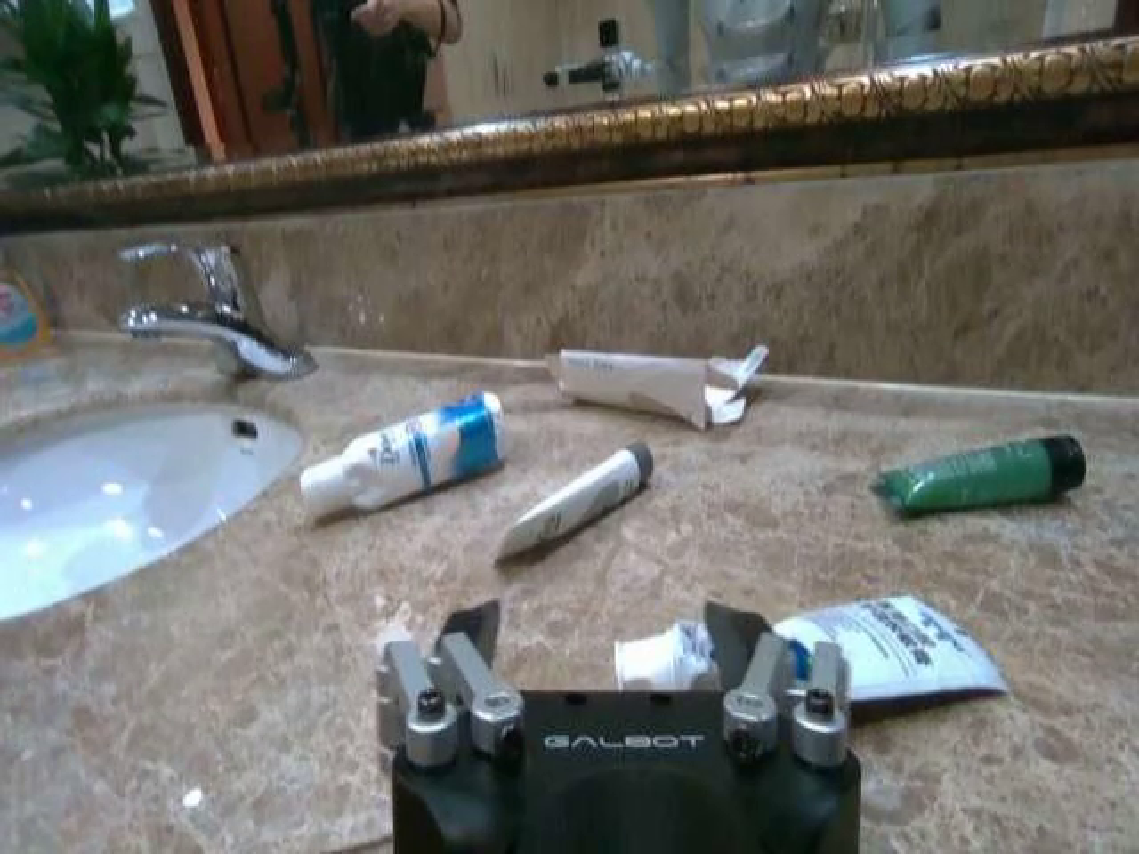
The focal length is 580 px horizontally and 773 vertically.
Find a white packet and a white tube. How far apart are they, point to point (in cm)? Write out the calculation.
White packet: pixel (903, 648), depth ≈ 23.8 cm
White tube: pixel (611, 481), depth ≈ 36.6 cm
Gap across the image ≈ 12.1 cm
Depth gap = 36.6 − 23.8 = 12.8 cm
Distance = √(gap across the image² + depth gap²) = √(12.1² + 12.8²) = 17.6 cm
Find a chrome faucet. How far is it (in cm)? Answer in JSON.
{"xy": [232, 321], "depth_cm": 63.7}
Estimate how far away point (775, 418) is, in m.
0.441
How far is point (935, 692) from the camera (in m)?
0.232
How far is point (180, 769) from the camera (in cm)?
24.9
